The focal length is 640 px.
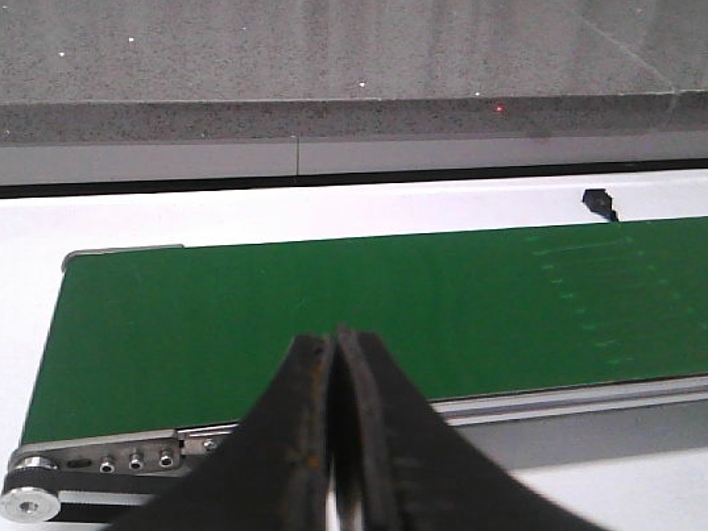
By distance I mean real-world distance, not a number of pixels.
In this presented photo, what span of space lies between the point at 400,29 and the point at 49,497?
0.610 meters

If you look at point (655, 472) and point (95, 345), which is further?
point (655, 472)

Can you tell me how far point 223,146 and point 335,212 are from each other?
0.124 m

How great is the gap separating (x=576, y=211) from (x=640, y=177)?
0.111 meters

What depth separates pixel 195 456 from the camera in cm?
33.7

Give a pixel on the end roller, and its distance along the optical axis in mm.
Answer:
(30, 506), 308 mm

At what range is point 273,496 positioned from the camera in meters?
0.068

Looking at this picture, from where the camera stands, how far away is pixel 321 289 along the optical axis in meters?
0.424

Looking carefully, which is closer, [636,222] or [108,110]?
[636,222]

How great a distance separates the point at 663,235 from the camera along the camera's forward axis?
49.3 cm

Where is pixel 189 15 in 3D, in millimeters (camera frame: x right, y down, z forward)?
(-193, -294, 740)

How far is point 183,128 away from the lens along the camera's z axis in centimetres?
58.3

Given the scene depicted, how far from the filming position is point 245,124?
23.19 inches

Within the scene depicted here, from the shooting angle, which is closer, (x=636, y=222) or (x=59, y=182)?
(x=636, y=222)

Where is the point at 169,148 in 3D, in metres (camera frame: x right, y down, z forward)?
(-0.173, -0.110, 0.597)

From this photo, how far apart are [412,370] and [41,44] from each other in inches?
20.82

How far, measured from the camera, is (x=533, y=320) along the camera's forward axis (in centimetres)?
41.3

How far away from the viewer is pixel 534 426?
43.5cm
